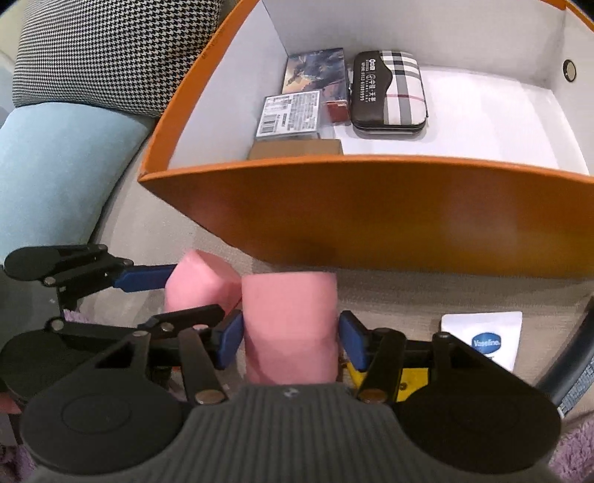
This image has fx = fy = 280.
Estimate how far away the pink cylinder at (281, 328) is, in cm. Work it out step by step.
Actual size ≈ 4.0 cm
Edges: (245, 330), (337, 326)
Size in pixels = √((337 - 245)² + (330 - 326)²) = 92 px
Distance = focal length × actual size / size in pixels = 280 × 4.0 / 92 = 12.2 cm
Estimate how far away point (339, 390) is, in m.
0.06
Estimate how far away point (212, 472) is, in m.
0.03
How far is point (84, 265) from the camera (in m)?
0.14
